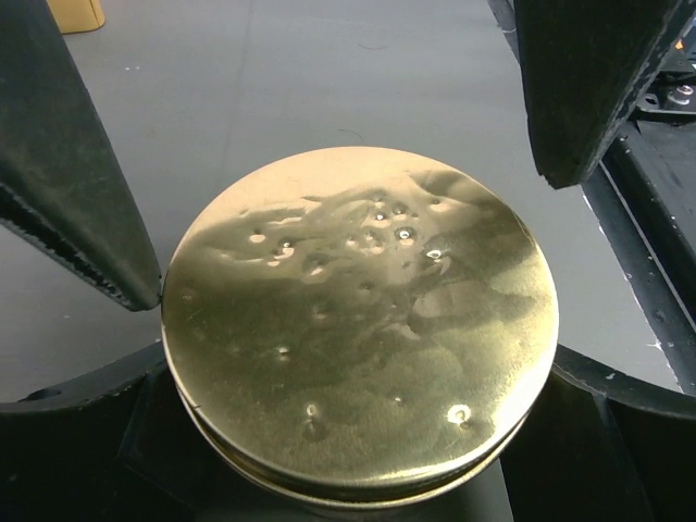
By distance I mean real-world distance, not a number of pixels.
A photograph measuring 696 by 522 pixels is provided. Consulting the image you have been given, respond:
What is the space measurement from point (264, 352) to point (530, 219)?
166 mm

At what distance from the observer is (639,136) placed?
0.25m

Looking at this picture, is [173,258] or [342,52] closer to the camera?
[173,258]

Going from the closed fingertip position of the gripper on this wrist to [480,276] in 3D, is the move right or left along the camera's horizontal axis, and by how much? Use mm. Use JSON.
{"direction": "right", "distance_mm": 25}

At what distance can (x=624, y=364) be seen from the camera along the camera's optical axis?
6.47 inches

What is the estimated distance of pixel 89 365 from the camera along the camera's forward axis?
0.14m

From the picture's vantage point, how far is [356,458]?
0.225ft

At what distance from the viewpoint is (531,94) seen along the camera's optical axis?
0.10m

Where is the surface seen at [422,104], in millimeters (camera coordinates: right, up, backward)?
(40, 91, -247)

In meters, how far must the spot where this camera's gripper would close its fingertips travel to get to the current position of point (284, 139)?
0.11

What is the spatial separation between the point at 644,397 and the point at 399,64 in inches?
9.74

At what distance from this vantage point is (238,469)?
0.250 ft

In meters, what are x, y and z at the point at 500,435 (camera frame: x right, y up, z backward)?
(0.025, -0.029, -0.071)

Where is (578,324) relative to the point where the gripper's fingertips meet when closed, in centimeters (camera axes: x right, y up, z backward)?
(9.1, -0.7, -2.4)

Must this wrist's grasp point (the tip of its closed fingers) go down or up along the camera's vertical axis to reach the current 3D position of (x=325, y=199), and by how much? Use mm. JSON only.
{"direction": "up", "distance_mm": 34}

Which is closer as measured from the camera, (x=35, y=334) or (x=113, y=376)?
(x=113, y=376)

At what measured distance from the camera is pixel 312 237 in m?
0.09

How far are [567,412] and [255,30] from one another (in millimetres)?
278

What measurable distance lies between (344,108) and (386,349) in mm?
186

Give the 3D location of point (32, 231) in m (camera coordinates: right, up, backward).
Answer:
(-0.049, 0.005, -0.064)

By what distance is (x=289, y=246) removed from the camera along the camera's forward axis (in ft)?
0.30

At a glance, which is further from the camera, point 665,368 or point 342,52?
point 342,52

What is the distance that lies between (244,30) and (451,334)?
0.858 feet

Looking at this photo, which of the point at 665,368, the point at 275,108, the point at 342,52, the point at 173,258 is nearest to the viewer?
the point at 173,258

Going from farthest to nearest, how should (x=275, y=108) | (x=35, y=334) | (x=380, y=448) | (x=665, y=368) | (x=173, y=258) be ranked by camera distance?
(x=275, y=108) → (x=665, y=368) → (x=35, y=334) → (x=173, y=258) → (x=380, y=448)

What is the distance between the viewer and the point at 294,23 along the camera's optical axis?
0.28 meters

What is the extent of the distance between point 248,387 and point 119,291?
31 millimetres
